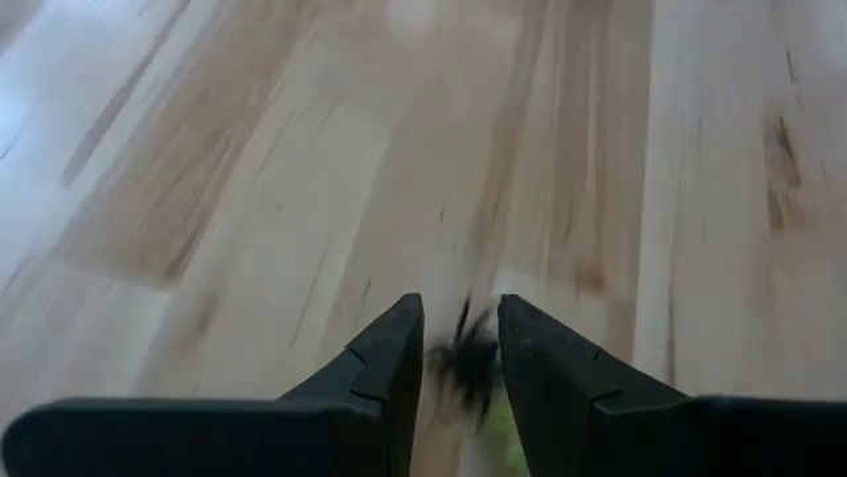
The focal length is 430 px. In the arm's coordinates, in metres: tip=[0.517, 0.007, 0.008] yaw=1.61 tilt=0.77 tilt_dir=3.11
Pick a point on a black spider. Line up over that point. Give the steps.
Black spider: pixel (463, 359)
Where the gripper would land: (458, 330)
Gap right in the image ~ 0.002 m
Gap up in the image ~ -0.008 m
Image right, in the arm's axes = (cos(yaw), sin(yaw)) = (cos(1.61), sin(1.61)) = (-0.039, 0.999)
Image up, in the arm's axes = (-sin(yaw), cos(yaw)) = (-0.999, -0.039)
Move = gap right * image right + gap up * image up = 0.002 * (-0.039, 0.999) + (-0.008) * (-0.999, -0.039) = (0.008, 0.002) m
Goal = tip + move = (0.517, 0.007) + (0.008, 0.002) = (0.525, 0.009) m
Length of the move = sqrt(0.008**2 + 0.002**2) = 0.008 m
Already lined up (within 0.02 m)? 0.008 < 0.02, so yes
